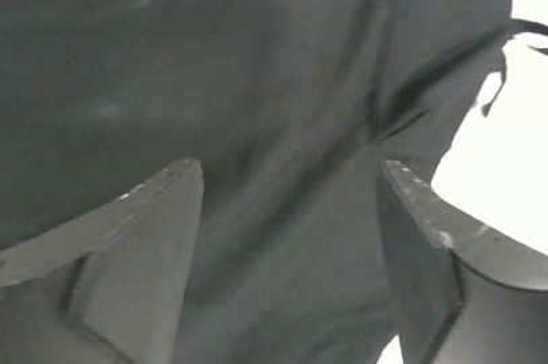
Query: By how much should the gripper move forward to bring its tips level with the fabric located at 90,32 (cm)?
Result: Estimated 4.8 cm.
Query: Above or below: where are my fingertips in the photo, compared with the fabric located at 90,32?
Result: The fingertips appear below the fabric located at 90,32 in the photo.
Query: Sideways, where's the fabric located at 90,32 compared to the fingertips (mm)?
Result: 68 mm left, approximately.
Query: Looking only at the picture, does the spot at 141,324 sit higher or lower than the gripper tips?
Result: The spot at 141,324 is lower in the picture.
